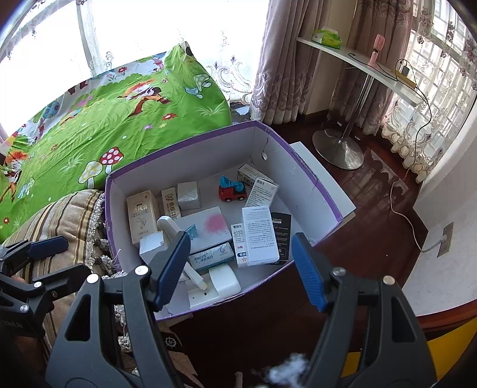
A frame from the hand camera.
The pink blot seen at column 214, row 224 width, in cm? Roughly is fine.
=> 4 cm
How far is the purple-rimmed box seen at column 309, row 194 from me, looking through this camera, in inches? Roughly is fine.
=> 11 in
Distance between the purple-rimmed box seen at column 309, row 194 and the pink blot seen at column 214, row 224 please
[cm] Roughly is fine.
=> 16 cm
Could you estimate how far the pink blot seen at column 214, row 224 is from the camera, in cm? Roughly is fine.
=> 30 cm
